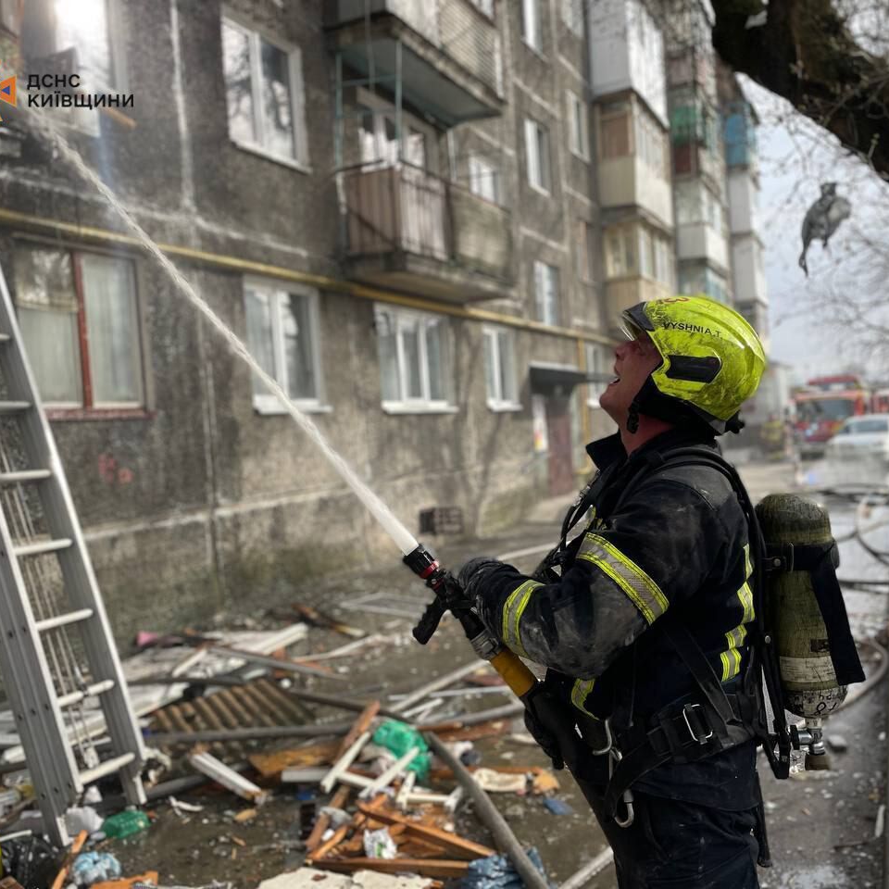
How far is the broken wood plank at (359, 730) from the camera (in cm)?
471.5
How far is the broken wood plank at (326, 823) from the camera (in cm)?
387.9
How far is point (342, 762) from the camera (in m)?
4.352
